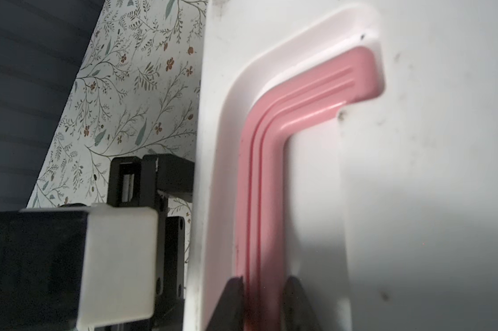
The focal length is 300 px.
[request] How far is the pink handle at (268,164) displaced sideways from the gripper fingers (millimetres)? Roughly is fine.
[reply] 3 millimeters to the right.
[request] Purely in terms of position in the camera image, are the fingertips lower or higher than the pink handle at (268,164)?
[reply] Lower.
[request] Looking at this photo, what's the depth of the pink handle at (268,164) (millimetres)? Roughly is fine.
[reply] Around 106 millimeters.
